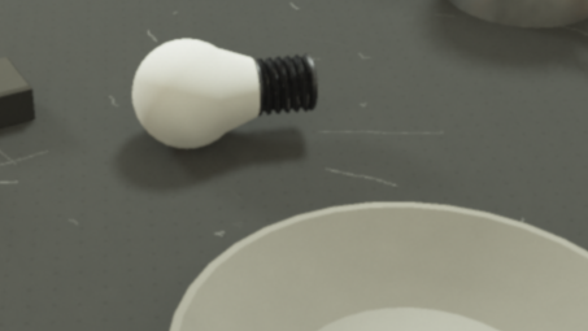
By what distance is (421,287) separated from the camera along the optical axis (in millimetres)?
434

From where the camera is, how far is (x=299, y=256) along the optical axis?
430mm

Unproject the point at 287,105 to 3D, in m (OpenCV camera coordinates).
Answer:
(-0.003, -0.026, 0.517)

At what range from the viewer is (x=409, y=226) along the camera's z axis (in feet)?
1.46

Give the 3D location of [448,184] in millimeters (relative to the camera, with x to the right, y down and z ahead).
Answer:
(64, 8, 503)

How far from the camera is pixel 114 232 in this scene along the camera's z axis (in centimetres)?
46.6

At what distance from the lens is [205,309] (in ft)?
1.31

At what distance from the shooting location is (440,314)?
1.403 feet

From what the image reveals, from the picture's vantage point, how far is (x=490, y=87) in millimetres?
573

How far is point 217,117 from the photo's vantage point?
497mm

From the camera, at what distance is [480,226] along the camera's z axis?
17.40 inches
